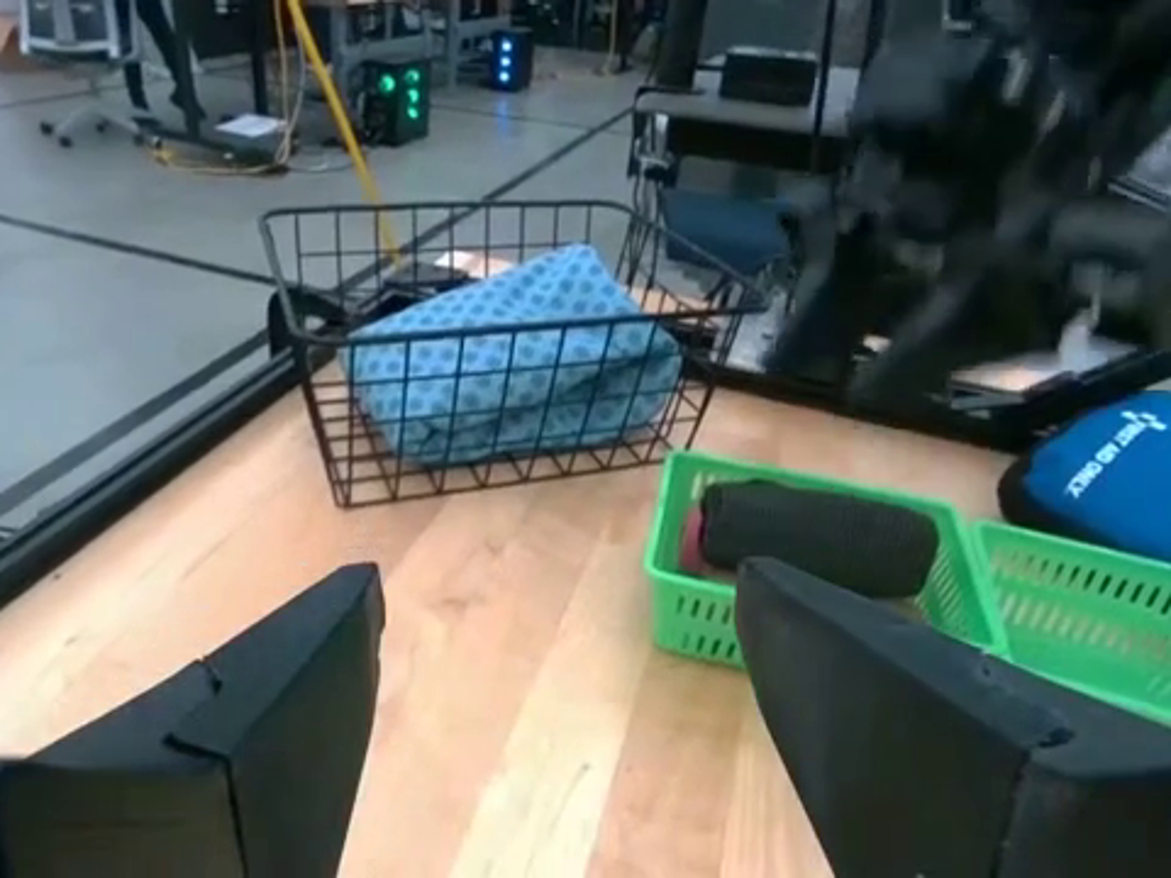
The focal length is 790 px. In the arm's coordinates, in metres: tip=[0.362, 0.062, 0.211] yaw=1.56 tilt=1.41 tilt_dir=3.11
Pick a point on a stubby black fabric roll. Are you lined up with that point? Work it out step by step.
Stubby black fabric roll: pixel (859, 540)
Spot straight below the gripper: below the image
Gap right in the image ≈ 0.180 m
Gap up in the image ≈ 0.221 m
Image right, in the arm's axes = (cos(yaw), sin(yaw)) = (cos(1.56), sin(1.56)) = (0.011, 1.000)
Image up, in the arm's axes = (-sin(yaw), cos(yaw)) = (-1.000, 0.011)
Move = gap right * image right + gap up * image up = 0.180 * (0.011, 1.000) + 0.221 * (-1.000, 0.011) = (-0.219, 0.182) m
Target = tip + move = (0.362, 0.062) + (-0.219, 0.182) = (0.143, 0.244) m
Length of the move = sqrt((-0.219)^2 + 0.182^2) = 0.285 m
Lined up (within 0.02 m)? 0.285 >= 0.02, so no
